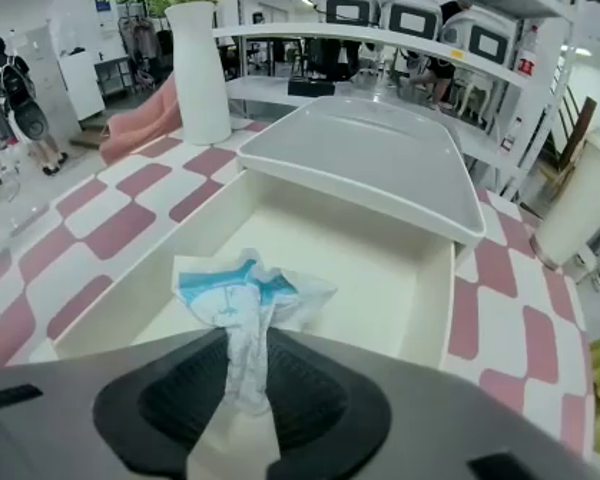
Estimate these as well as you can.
Question: Need to know the nearer one: the spot at (59, 98) or the spot at (66, 139).
Answer: the spot at (59, 98)

Question: quick check: the spot at (334, 106) or the spot at (341, 40) closer to cam?
Answer: the spot at (334, 106)

Question: Estimate the distance from the camera to the spot at (123, 48).
Answer: ~2.27 m

Question: Would you say the spot at (398, 131) lies more than 0.12 m from where the camera is?
Answer: yes

Question: Work out how far the spot at (242, 374) is from the camera's viewpoint.
Answer: ~0.11 m

Question: Can you estimate how far the spot at (123, 48) is from the spot at (59, 98)?
Answer: ~1.91 m

